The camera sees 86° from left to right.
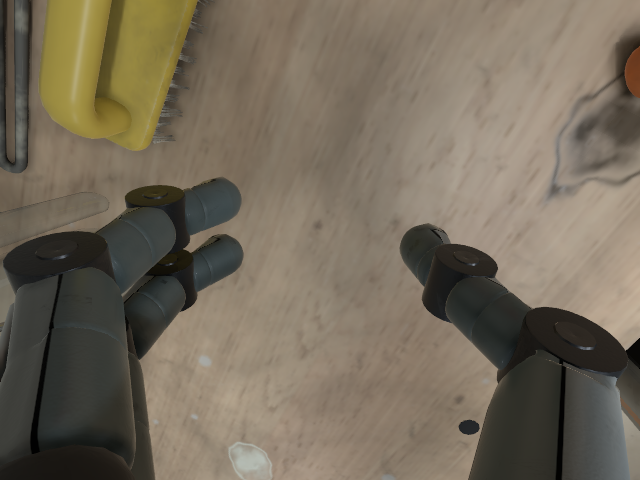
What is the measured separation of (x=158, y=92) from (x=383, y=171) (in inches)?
6.22

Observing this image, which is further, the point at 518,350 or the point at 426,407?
the point at 426,407

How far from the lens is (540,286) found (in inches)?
10.39

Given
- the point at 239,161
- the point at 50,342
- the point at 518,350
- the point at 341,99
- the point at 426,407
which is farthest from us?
the point at 426,407

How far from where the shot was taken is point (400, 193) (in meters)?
0.253

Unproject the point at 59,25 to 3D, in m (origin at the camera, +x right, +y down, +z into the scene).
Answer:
(-0.124, -0.102, 0.163)

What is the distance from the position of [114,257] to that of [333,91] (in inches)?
7.79

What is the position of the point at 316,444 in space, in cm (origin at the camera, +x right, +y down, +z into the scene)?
(-0.4, 21.4, 35.8)

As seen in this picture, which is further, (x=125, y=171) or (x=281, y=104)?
(x=125, y=171)

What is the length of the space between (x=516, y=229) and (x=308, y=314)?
178 millimetres

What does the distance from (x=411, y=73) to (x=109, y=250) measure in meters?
0.214

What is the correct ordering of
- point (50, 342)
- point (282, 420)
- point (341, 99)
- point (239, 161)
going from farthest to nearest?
1. point (282, 420)
2. point (239, 161)
3. point (341, 99)
4. point (50, 342)

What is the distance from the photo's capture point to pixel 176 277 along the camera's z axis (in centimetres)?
10.7

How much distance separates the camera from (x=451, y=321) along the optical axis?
0.101 m

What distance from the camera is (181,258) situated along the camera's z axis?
0.371 feet

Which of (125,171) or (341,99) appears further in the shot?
(125,171)

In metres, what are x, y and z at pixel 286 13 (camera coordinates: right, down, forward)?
(-0.022, -0.147, 0.222)

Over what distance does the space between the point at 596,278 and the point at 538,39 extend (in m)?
0.174

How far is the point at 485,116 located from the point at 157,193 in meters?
0.214

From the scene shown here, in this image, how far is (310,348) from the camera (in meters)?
0.315

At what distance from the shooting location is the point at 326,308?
29.7 centimetres

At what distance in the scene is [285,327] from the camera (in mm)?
310

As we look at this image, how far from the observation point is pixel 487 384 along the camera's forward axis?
0.992 ft
